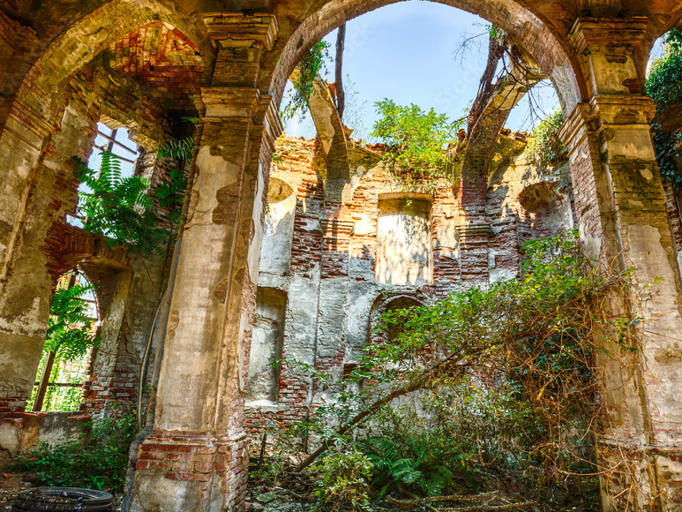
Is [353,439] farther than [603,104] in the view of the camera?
Yes

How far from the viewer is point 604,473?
4.14 m

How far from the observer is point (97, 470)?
20.5 feet

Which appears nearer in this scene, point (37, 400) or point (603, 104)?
point (603, 104)

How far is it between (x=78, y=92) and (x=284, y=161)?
416 centimetres

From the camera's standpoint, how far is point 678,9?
5.28m

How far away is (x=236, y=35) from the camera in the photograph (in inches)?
207

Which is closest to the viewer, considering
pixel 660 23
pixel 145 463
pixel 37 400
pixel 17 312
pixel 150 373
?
pixel 145 463

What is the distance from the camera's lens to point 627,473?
3.91m

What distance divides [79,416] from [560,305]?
7.33 metres

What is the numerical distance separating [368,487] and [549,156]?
8102mm

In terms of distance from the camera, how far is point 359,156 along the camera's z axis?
1065 centimetres

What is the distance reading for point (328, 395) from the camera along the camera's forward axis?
8999 millimetres

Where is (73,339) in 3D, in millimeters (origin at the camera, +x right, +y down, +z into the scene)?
(-4685, 1467, 8389)

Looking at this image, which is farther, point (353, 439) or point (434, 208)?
point (434, 208)

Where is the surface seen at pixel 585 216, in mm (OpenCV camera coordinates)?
(2768, -444, 4953)

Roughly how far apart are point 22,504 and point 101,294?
452 cm

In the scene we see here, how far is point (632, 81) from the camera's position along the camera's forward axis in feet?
16.2

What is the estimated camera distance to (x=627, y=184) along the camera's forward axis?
4565 mm

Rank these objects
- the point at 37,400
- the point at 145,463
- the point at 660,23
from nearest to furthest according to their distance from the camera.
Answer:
the point at 145,463, the point at 660,23, the point at 37,400

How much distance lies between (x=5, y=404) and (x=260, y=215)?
166 inches

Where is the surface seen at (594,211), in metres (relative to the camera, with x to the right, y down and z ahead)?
(2.74, -0.48, 4.73)

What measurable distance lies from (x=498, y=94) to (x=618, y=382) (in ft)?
22.6
